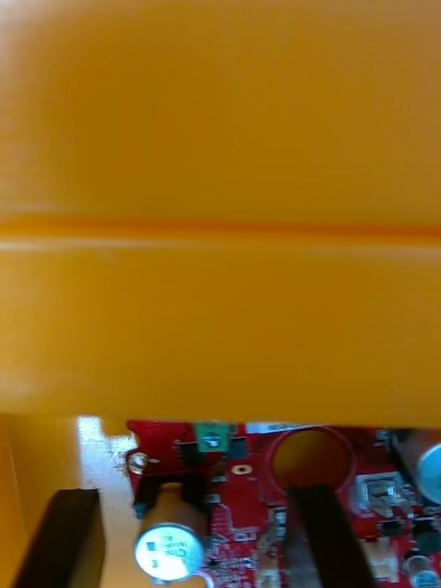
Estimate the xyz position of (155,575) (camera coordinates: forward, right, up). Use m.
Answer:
(0.097, -0.015, -0.063)

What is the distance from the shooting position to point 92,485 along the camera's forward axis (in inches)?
4.81

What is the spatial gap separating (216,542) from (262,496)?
19 millimetres

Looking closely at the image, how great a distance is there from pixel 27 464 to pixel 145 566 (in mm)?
45

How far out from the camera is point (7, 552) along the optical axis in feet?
0.406

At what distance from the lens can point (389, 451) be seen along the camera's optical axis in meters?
0.108

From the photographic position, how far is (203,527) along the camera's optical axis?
3.95 inches

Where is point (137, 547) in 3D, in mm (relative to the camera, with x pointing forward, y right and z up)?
(96, -18, -56)

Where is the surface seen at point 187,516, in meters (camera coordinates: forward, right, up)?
(0.098, -0.007, -0.050)

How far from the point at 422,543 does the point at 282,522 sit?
3.5cm

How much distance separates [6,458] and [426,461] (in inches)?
4.13

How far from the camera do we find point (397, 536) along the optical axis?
114mm

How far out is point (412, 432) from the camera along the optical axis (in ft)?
0.322

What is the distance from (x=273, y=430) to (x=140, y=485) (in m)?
0.036

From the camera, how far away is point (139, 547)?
0.096 m

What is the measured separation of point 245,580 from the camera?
11.8cm

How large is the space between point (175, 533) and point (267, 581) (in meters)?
0.034

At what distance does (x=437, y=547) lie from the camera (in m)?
0.111
